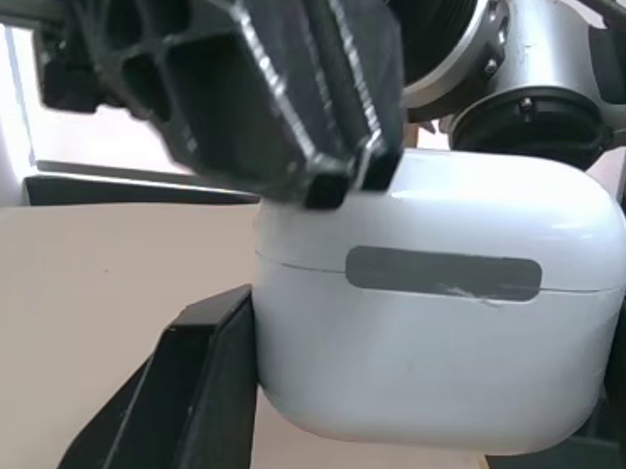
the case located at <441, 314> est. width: 4.8 centimetres
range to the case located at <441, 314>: 8.5 centimetres
